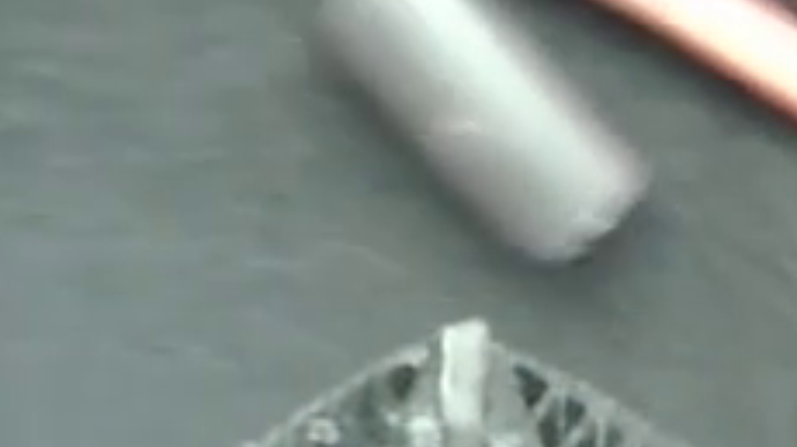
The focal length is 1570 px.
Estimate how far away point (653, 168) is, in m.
0.171
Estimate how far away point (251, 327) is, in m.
0.171
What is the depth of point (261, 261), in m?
0.169
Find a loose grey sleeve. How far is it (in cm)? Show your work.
Position in the image: (473, 95)
Opposite edges: (421, 154), (540, 48)
Size in the image = sqrt((540 - 421)**2 + (154 - 48)**2) = 159 px
Actual size ~ 1.6 cm
Depth = focal length * actual size / size in the image = 1570 * 1.6 / 159 = 15.8 cm
